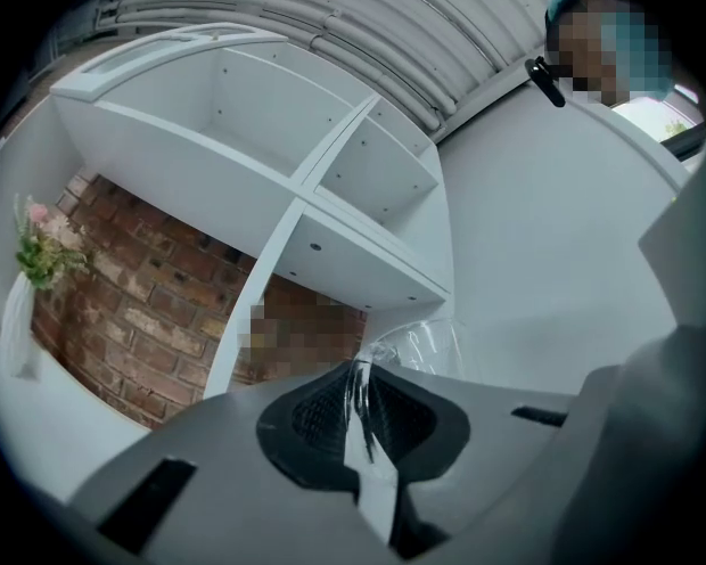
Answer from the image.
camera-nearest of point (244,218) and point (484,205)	point (244,218)
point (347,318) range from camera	20.2in
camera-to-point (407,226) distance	18.0in
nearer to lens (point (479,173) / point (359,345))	point (359,345)
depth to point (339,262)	9.5in
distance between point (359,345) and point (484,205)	32.3in
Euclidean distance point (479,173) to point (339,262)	40.4in
